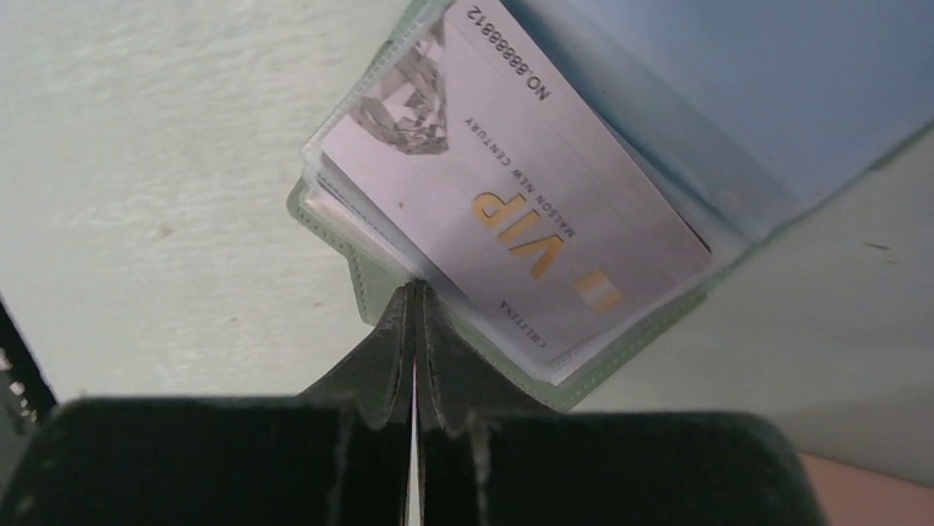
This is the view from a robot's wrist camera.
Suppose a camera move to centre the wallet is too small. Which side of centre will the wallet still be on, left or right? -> Right.
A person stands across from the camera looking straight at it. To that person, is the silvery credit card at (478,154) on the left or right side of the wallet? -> Right.
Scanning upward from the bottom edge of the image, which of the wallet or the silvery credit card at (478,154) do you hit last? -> The wallet.
